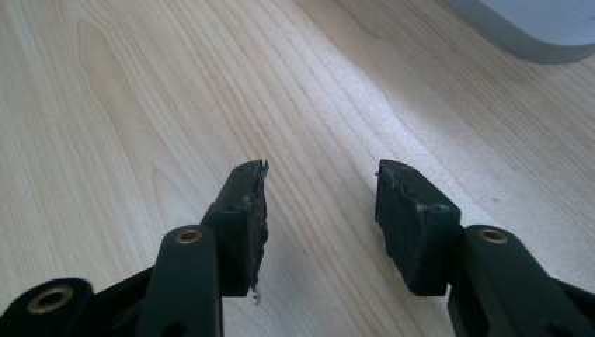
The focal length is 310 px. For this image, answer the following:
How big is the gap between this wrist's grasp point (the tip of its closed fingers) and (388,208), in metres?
0.03

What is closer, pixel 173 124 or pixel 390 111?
pixel 390 111

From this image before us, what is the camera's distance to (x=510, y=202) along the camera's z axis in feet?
0.38

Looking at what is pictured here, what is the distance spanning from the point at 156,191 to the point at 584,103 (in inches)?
7.47

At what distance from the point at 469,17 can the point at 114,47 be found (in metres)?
0.20

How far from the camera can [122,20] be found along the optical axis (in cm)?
19.2

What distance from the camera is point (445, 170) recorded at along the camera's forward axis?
0.12m

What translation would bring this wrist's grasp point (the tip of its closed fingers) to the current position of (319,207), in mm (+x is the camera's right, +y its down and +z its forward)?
(1, 10, 20)

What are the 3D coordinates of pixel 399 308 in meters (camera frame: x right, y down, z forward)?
(0.039, 0.054, 0.116)

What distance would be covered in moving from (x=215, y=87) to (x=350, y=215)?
0.10 metres

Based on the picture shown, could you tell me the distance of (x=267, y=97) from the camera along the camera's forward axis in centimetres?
15.1

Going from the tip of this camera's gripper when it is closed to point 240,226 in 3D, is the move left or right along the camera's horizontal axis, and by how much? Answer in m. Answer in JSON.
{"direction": "left", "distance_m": 0.022}

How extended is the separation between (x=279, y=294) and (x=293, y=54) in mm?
113

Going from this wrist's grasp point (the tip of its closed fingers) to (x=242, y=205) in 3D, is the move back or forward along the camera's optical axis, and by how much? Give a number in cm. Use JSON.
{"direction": "back", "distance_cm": 3.8}

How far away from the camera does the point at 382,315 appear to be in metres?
0.12

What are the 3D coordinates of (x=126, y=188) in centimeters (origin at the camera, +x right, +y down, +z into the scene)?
(-9.1, 1.1, 16.2)

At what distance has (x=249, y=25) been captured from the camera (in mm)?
164

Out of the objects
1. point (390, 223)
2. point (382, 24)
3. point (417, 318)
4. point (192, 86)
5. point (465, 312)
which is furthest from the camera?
point (192, 86)

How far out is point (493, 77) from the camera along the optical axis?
0.412 ft

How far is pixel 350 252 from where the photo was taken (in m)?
0.12

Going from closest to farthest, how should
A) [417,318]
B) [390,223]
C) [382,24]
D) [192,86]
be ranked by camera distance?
1. [390,223]
2. [417,318]
3. [382,24]
4. [192,86]

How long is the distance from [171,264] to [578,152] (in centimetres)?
14.1

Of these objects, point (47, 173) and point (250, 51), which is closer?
point (250, 51)

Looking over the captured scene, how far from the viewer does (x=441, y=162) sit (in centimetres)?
12.4

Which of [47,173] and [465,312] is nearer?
[465,312]

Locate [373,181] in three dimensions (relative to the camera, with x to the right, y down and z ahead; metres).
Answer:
(0.032, 0.006, 0.129)

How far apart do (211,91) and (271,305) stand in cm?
10.9
